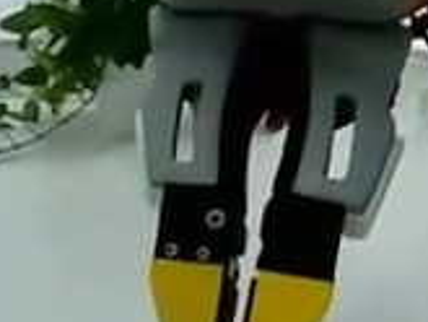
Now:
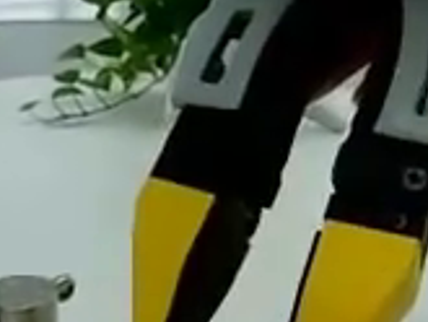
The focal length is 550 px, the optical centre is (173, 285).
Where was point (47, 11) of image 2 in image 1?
out of view
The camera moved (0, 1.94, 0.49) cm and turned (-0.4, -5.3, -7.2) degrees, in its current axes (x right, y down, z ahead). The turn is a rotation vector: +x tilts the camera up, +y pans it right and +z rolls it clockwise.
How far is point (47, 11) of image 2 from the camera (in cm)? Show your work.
Same point in image 1: out of view, so can't triangulate
Depth ≈ 318.2 cm
